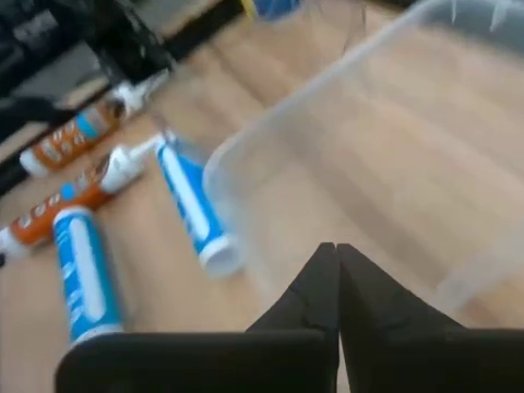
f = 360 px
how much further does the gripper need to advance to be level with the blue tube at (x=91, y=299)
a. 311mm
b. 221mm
b. 221mm
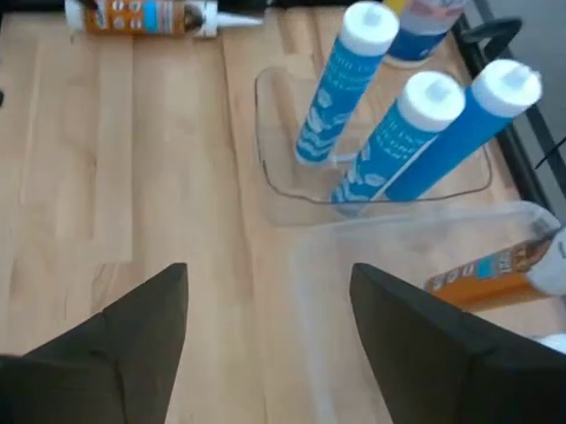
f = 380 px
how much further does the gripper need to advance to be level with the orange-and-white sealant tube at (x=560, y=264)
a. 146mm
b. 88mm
a. 146mm
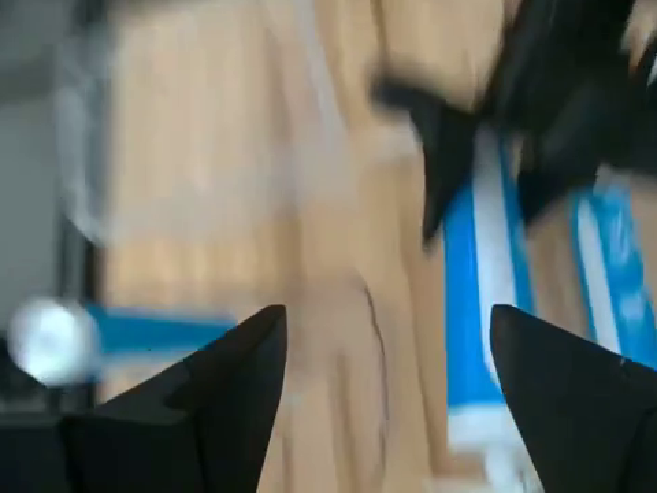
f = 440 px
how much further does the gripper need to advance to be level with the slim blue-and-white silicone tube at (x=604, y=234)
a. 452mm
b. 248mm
b. 248mm
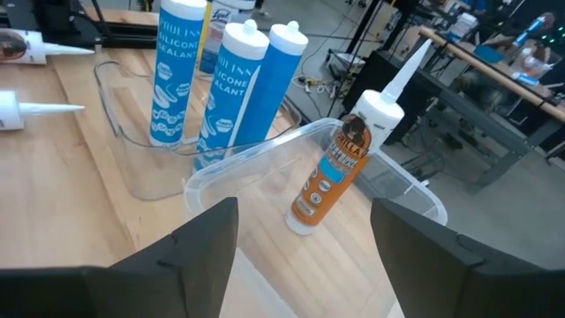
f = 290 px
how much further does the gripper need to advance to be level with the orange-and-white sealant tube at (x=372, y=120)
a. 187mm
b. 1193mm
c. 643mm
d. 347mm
a. 187mm
